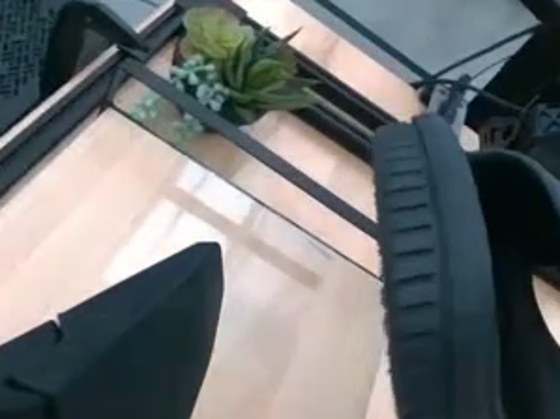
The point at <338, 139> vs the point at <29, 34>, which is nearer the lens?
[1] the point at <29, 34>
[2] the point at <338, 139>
[2] the point at <338, 139>
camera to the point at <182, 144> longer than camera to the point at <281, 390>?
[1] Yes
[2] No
[1] Yes
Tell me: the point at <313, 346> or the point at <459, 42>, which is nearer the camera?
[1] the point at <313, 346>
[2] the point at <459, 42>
[1] the point at <313, 346>
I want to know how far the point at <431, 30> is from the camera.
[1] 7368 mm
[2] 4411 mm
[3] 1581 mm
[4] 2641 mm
[4] 2641 mm
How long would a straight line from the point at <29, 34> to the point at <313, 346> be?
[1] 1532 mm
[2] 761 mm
[2] 761 mm
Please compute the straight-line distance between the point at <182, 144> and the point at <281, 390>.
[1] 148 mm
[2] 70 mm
[1] 148 mm
